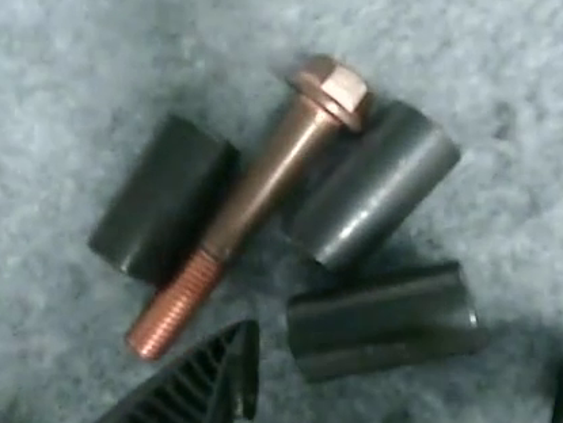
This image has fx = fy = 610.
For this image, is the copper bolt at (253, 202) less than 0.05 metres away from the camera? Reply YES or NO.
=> NO
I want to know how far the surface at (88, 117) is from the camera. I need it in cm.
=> 14.8 centimetres
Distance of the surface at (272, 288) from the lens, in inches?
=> 5.1 inches
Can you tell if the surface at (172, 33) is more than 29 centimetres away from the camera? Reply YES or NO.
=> NO
